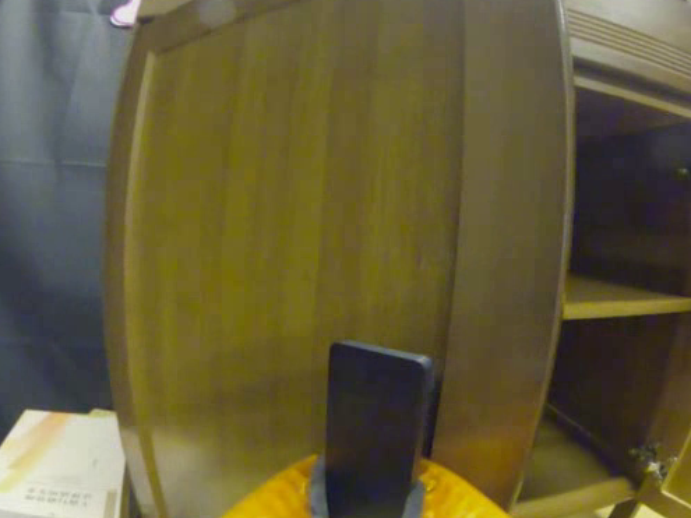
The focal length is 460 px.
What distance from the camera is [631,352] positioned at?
51.3 centimetres

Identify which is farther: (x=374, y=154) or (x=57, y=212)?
(x=57, y=212)

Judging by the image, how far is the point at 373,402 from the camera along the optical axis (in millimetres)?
112

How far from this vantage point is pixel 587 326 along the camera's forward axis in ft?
2.08

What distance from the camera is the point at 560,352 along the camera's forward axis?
706mm

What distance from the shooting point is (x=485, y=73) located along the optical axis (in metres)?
0.12

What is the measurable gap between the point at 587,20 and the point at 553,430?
0.69 meters

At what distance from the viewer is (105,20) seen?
0.75 m

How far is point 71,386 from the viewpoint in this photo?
746 millimetres

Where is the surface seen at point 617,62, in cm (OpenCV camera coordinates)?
(26.3, -21.3, 32.9)

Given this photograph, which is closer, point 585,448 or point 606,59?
point 606,59

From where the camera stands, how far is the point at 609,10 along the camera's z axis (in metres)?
0.33

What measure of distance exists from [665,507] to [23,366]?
1109 millimetres

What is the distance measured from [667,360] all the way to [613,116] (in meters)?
0.35

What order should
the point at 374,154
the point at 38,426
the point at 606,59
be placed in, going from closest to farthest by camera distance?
1. the point at 374,154
2. the point at 606,59
3. the point at 38,426

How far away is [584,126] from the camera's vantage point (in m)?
0.51

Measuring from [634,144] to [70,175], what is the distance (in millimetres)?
984

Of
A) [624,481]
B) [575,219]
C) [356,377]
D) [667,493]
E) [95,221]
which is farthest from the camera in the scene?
[95,221]

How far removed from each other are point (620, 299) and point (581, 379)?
0.986 ft

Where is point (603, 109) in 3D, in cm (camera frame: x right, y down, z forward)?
(28.8, -18.6, 40.8)

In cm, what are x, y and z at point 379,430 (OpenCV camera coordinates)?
(0.9, 5.3, 11.1)

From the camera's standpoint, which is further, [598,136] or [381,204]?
[598,136]

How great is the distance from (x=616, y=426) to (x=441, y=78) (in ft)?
2.08
